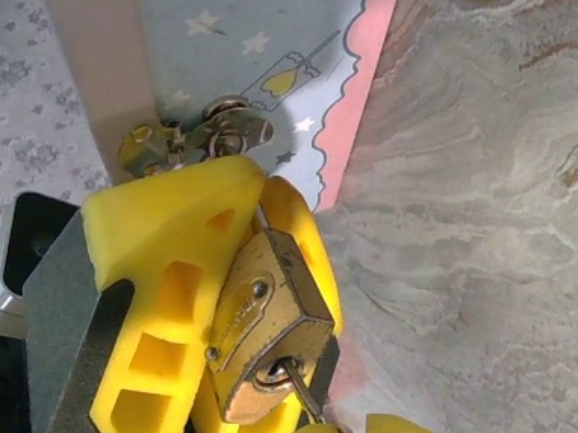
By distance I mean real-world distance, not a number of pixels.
A straight line from pixel column 348, row 270 to pixel column 254, row 31 would be 13 cm long.
The real-world distance between pixel column 274, row 205 and pixel column 372, row 362 is approximately 14 cm.
Measured from the camera, pixel column 146, row 376 is 11 cm away.
Pixel column 348, row 270 lies at roughly 24 cm from the camera.
Pixel column 146, row 376 lies at a distance from pixel column 218, row 211 of about 3 cm.
Seen from the camera, pixel column 274, row 205 lies at a depth of 13 cm.
From the viewpoint of this photo, pixel column 218, row 211 is 12 cm away.
The camera sees pixel column 121, row 105 at a depth of 13 cm.
